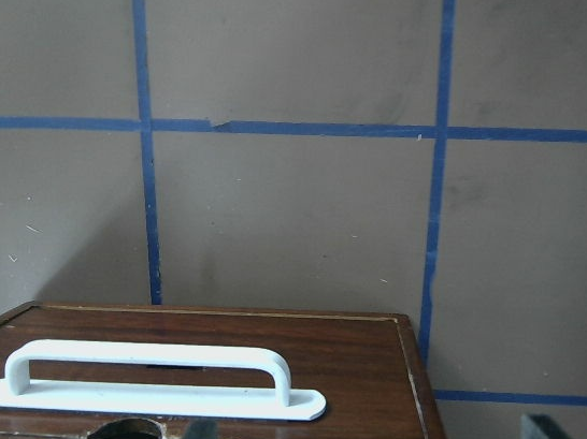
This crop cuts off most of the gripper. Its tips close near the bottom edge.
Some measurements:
1. Please report the left/right offset of the white bar handle at (168, 354) from the gripper.
Left by 0.104 m
2. how far in front of the tool tip is the white bar handle at (168, 354), along the approach
0.120 m
